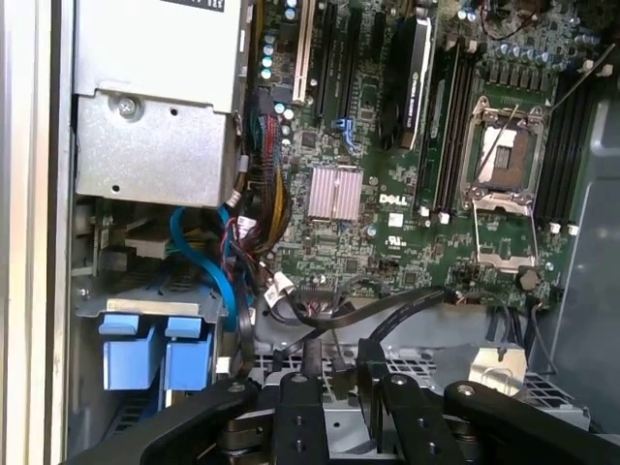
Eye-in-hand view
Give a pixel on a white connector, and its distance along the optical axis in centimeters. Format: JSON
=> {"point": [499, 368], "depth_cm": 29.1}
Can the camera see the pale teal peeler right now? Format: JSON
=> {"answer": false}
